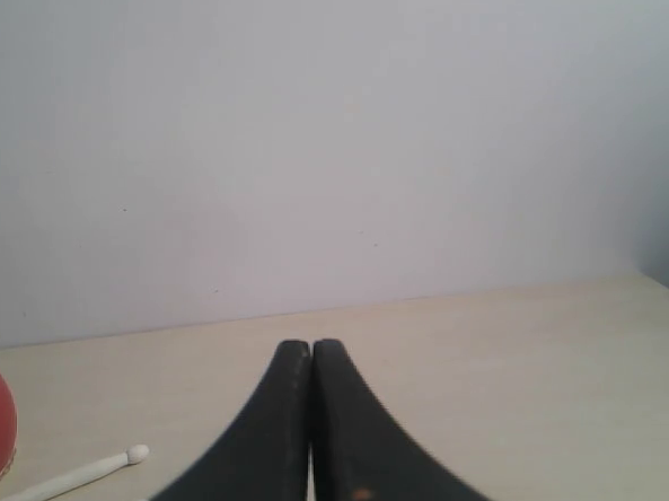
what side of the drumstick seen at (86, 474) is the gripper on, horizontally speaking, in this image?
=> right
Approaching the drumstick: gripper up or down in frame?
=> down
